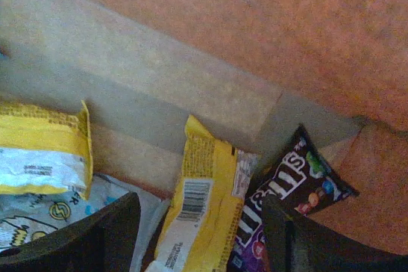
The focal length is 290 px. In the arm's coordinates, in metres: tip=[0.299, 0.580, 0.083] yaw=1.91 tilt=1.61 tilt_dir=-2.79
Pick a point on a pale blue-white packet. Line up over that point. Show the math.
Pale blue-white packet: pixel (19, 222)
Where the gripper would land: (170, 246)
Offset right in the image ≈ -0.089 m
Offset up in the image ≈ -0.002 m
Image right, in the arm's axes = (cos(yaw), sin(yaw)) = (cos(1.91), sin(1.91)) = (-0.333, 0.943)
Image up, in the arm's axes = (-sin(yaw), cos(yaw)) = (-0.943, -0.333)
Move = offset right × image right + offset up × image up = -0.089 × (-0.333, 0.943) + (-0.002) × (-0.943, -0.333) = (0.032, -0.083) m
Target = tip + move = (0.299, 0.580) + (0.032, -0.083) = (0.331, 0.497) m
Distance to move = √(0.032² + (-0.083)²) = 0.089 m
Lined up before moving (within 0.02 m)? 0.089 ≥ 0.02, so no
